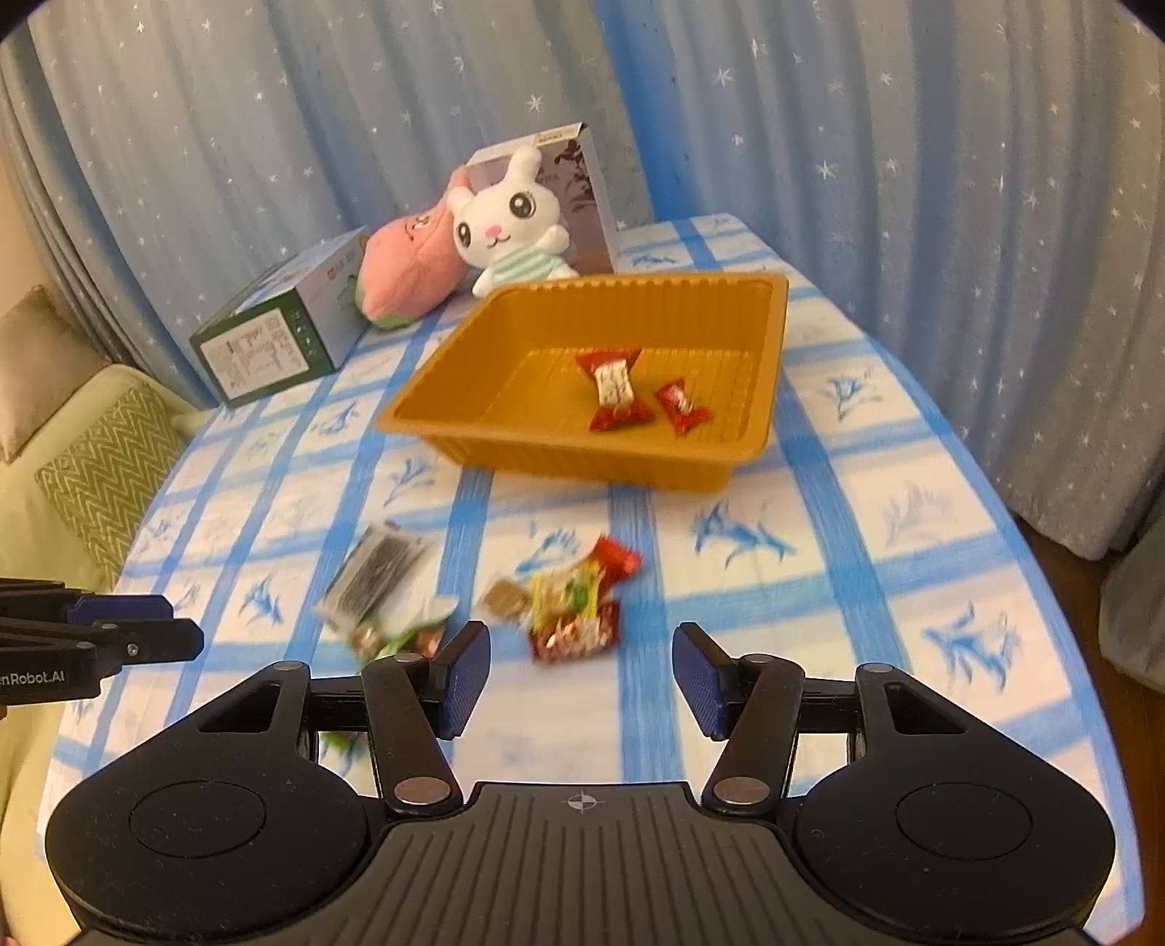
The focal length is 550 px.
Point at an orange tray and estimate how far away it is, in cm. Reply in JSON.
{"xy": [503, 395], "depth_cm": 47.7}
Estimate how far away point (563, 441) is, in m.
0.313
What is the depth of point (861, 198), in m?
0.620
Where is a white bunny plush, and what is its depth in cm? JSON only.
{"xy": [507, 231], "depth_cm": 50.2}
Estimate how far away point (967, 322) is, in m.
0.715
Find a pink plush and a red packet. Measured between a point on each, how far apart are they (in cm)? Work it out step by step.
Pink plush: at (410, 267), depth ≈ 60.0 cm
Red packet: at (681, 412), depth ≈ 38.1 cm
Difference across the image ≈ 35.7 cm
Depth difference = 60.0 - 38.1 = 21.9 cm
Distance = √(difference across the image² + depth difference²) = √(35.7² + 21.9²) = 41.9 cm
